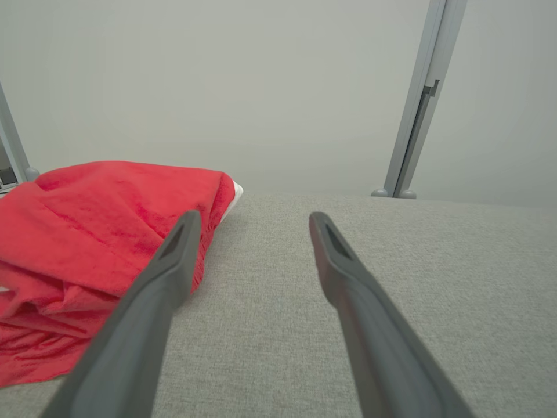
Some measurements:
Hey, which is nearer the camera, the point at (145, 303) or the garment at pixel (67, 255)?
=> The point at (145, 303), it seems.
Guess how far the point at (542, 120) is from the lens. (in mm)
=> I'd estimate 623 mm.
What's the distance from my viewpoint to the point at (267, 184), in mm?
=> Around 741 mm.
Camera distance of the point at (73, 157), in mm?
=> 733 mm.
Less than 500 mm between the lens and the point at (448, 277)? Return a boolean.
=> true
